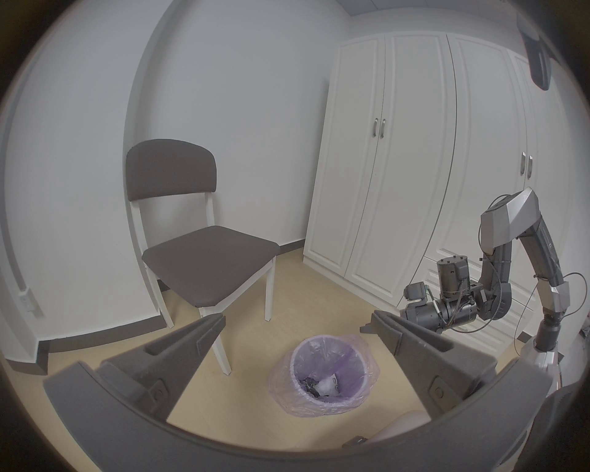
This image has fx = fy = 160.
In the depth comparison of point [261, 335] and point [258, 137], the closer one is point [261, 335].
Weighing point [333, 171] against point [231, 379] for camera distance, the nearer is point [231, 379].
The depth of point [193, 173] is 540 mm.
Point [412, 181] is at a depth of 661 mm.
